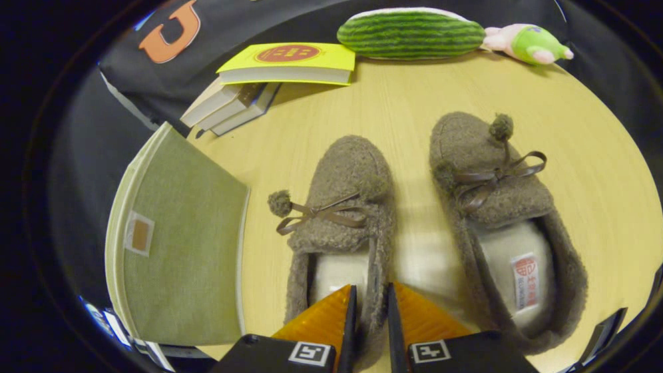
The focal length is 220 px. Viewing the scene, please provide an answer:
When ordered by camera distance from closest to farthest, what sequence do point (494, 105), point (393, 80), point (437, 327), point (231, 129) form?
point (437, 327), point (494, 105), point (393, 80), point (231, 129)

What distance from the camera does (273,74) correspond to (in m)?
0.354

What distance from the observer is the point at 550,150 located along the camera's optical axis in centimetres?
15.5

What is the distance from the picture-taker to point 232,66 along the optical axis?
1.115 feet

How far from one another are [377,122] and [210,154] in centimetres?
41.2

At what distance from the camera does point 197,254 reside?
0.205m

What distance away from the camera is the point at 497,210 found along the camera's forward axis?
0.361 ft

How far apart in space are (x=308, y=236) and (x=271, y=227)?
125 millimetres

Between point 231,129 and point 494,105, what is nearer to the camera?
point 494,105

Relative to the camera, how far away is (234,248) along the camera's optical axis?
0.265 metres

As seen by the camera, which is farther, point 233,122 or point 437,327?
point 233,122

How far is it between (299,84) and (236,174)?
11.63 inches

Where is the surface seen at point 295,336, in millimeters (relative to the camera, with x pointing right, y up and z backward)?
(-20, -76, -75)

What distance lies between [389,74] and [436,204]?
32.2 cm

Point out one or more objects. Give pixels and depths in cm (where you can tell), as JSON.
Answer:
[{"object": "shoes", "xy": [508, 223]}, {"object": "table", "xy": [402, 110], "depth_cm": 28.1}, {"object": "storage box", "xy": [179, 243]}]

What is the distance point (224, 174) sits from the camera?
0.931 feet

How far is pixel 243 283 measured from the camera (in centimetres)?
24.2

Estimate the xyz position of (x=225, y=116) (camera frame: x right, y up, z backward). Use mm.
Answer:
(-240, 177, -420)
